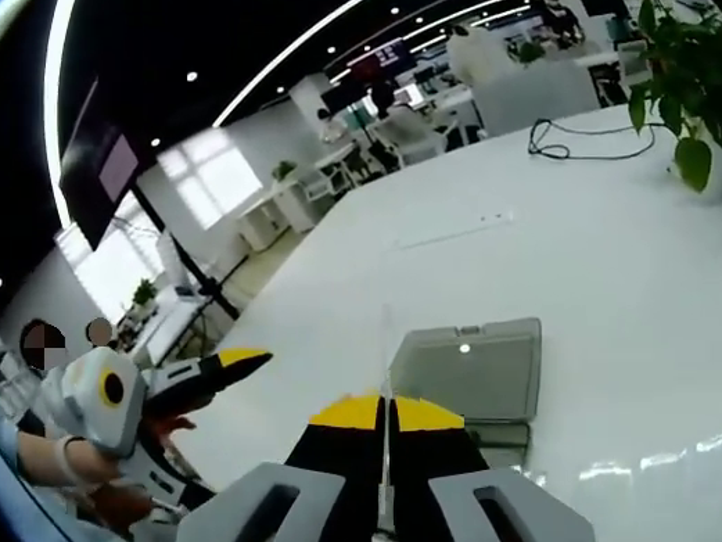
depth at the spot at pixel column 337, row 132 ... 3.96 m.
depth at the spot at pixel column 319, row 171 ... 3.48 m.
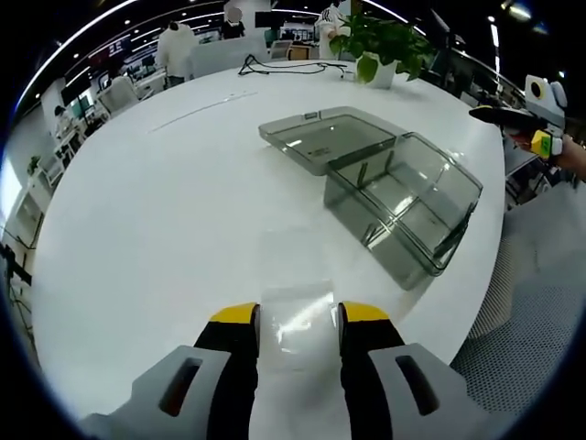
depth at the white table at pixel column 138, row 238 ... 0.15 m.
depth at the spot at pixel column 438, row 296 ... 0.12 m.
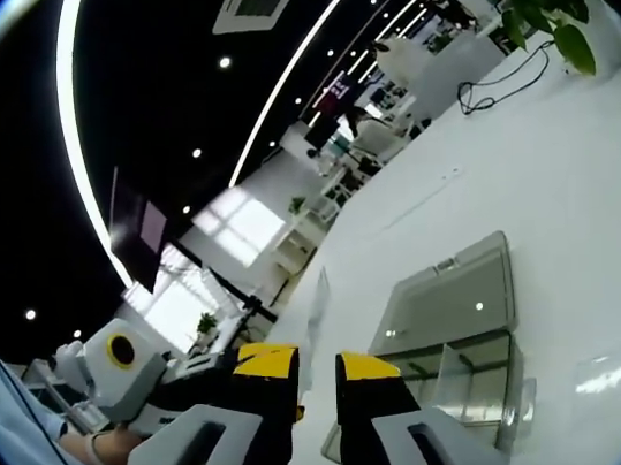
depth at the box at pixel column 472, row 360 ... 0.15 m.
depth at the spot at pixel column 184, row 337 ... 3.88 m.
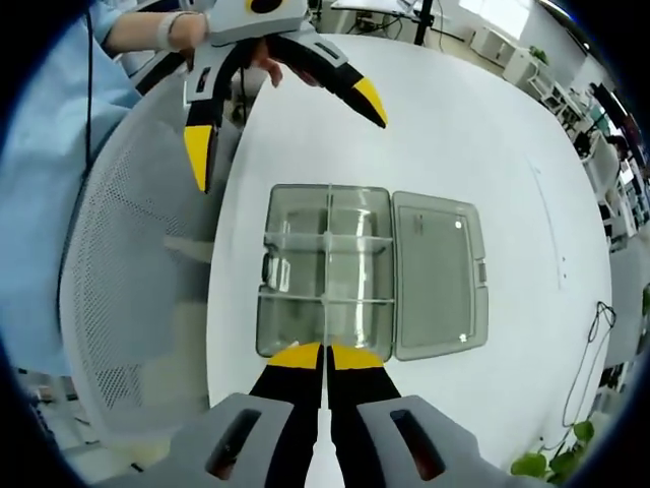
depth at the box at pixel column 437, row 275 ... 0.20 m.
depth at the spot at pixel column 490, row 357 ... 0.19 m.
